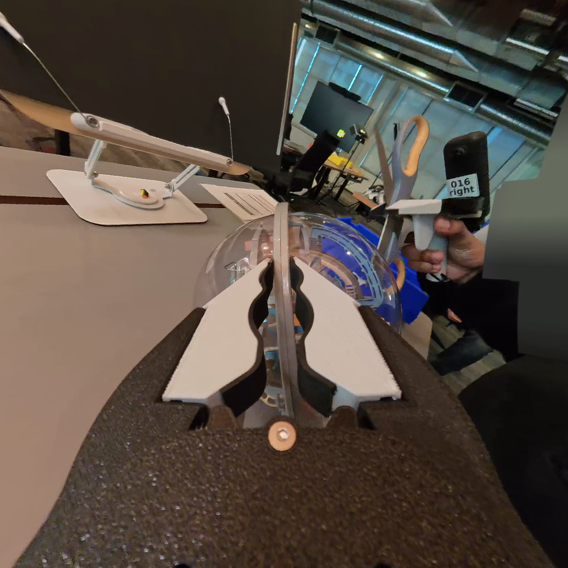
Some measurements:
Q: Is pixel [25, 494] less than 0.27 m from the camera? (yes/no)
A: Yes.
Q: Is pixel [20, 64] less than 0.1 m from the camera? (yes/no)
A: No.
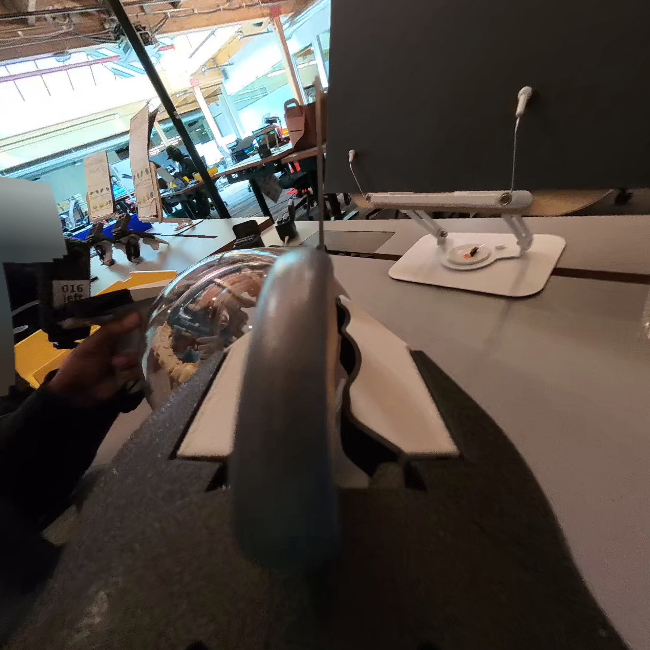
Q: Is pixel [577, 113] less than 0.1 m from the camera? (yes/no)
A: No.
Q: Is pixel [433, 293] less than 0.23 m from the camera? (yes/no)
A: No.
